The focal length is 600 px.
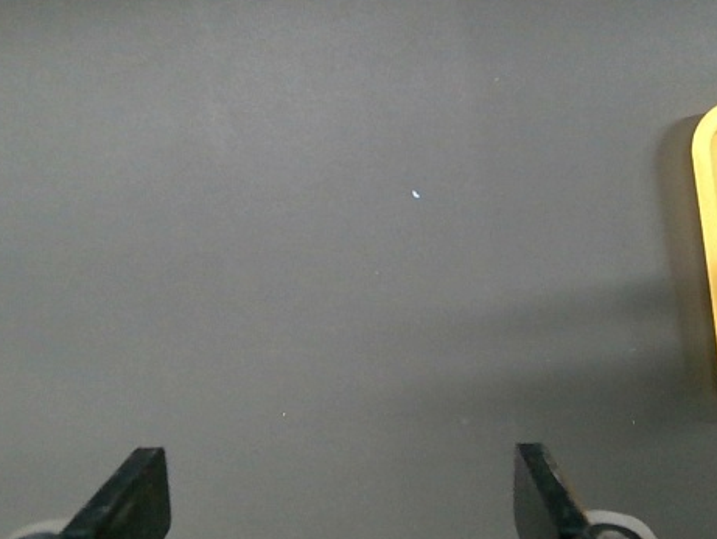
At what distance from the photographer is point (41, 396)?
0.553 metres

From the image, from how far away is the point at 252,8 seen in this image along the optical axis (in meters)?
0.495

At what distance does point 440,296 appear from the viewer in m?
0.514

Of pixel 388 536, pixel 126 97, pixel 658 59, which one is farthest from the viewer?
pixel 388 536

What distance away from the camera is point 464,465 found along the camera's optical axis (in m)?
0.532

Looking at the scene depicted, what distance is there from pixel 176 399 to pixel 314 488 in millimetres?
147

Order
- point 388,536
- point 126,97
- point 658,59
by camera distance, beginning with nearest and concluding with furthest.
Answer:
1. point 658,59
2. point 126,97
3. point 388,536

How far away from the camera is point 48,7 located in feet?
1.662

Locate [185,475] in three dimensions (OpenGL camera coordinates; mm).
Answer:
(-156, -186, -553)

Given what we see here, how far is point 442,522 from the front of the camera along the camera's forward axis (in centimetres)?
54.1

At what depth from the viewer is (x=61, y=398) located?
1.809ft

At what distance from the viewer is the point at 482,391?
0.523 meters

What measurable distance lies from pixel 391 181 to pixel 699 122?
258 millimetres

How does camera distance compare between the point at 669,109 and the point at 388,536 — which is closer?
the point at 669,109

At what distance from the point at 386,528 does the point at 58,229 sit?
0.392 m

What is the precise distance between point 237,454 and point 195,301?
0.466ft

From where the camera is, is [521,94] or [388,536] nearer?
[521,94]

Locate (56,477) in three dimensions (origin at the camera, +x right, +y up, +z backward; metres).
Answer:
(-0.276, -0.190, -0.562)

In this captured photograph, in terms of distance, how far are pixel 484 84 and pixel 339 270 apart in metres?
0.196

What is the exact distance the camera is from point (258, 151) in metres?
0.510

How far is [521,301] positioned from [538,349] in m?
0.045

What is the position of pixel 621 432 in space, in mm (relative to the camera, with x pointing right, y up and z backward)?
(230, -142, -518)

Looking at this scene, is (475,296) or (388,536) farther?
(388,536)
